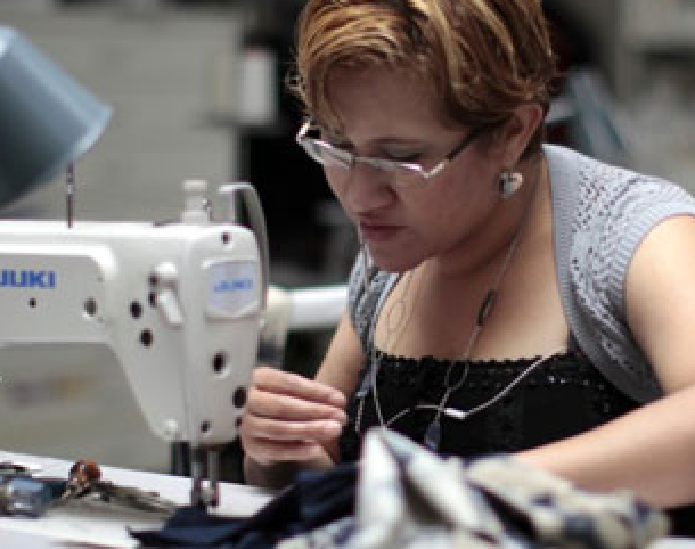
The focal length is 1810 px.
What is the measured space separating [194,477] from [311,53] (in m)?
0.43

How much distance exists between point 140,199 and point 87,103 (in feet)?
2.51

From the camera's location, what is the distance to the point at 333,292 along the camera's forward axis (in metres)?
2.58

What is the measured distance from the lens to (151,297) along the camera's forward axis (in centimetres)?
159

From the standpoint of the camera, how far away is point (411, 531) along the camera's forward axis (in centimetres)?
132

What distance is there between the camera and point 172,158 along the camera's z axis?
5.05 m

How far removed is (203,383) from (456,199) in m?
0.35

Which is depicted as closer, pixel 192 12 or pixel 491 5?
pixel 491 5

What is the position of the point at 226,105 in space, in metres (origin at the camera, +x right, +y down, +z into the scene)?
(-0.35, -0.49, 5.23)

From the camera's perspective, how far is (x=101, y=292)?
161 cm

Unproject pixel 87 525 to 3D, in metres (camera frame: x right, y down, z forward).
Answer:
(-0.23, 0.23, 1.62)

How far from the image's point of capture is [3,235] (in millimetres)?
1669

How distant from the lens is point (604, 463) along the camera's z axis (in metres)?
1.54

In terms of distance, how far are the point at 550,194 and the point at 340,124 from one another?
0.90 feet

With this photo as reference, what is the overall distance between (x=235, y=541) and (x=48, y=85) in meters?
0.41

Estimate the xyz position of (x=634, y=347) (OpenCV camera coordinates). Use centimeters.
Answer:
(28, 7, 178)

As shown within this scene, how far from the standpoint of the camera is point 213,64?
5.22 metres

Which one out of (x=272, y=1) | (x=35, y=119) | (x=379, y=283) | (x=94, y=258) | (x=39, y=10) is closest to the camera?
(x=35, y=119)

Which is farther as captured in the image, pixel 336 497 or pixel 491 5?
pixel 491 5

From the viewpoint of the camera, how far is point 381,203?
5.77 ft

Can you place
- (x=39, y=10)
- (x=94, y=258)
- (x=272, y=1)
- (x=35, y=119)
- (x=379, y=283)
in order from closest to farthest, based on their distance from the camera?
(x=35, y=119)
(x=94, y=258)
(x=379, y=283)
(x=39, y=10)
(x=272, y=1)

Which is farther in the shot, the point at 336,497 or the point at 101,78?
the point at 101,78

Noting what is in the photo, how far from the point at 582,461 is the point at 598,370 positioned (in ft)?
0.87
